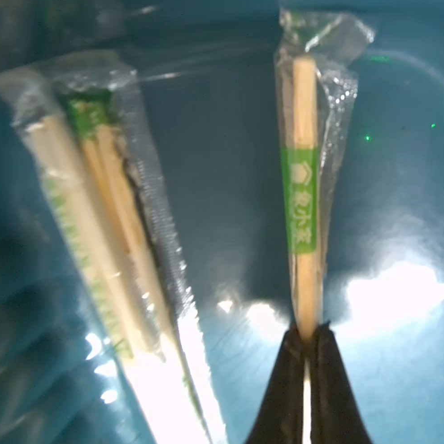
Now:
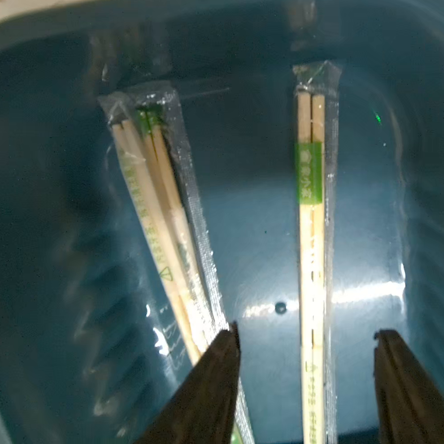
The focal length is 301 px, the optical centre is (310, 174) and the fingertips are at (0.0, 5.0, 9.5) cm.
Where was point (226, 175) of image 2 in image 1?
[217, 199]
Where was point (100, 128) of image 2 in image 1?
[5, 128]
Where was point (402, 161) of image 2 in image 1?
out of view
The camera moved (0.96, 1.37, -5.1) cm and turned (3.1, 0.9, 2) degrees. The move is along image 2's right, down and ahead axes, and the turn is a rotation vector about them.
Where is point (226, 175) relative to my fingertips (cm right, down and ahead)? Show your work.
Same point in image 1: (217, 199)
Lens distortion: small
Corrected for the turn = (217, 199) rotated by (-3.1, -0.9, -2) degrees = (212, 219)
Shift in y = 219 − 175 = 44 px
Pixels from centre = 219 − 174 = 45 px
Depth = (focal length × move down − pixels from centre × move ahead) ÷ shift = (301 × 1.37 − 45 × (-5.1)) ÷ 44 = (412.37 − (-229.5)) ÷ 44 = 641.87 ÷ 44 = 14.6 cm
Right of the camera = (x − centre x) × depth ÷ focal length = (226 − 310) × 14.6 ÷ 301 = -4.1 cm
Down from the camera = (y − centre y) × depth ÷ focal length = (175 − 174) × 14.6 ÷ 301 = 0.0 cm
From the fingertips = (right, down, depth) − fingertips = (-4.1, 0.0, 14.6) − (0.0, 5.0, 9.5) = (-4.1, -5.0, 5.1) cm
If I closed now, would that point be between the fingertips? no
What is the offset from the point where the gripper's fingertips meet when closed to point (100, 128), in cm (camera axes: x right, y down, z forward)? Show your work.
Same point in image 1: (5, 128)
Lens distortion: small
Corrected for the turn = (5, 128) rotated by (-3.1, -0.9, -2) degrees = (-4, 155)
Shift in x = -4 − 100 = -104 px
Pixels from centre = -4 − 310 = -314 px
Depth = (focal length × move right − pixels from centre × move ahead) ÷ shift = (301 × 0.96 − (-314) × (-5.1)) ÷ (-104) = (288.96 − 1601.4) ÷ (-104) = -1312.44 ÷ (-104) = 12.6 cm
Right of the camera = (x − centre x) × depth ÷ focal length = (100 − 310) × 12.6 ÷ 301 = -8.8 cm
Down from the camera = (y − centre y) × depth ÷ focal length = (128 − 174) × 12.6 ÷ 301 = -1.9 cm
From the fingertips = (right, down, depth) − fingertips = (-8.8, -1.9, 12.6) − (0.0, 5.0, 9.5) = (-8.8, -6.9, 3.1) cm
If I closed now, would that point be between the fingertips? no
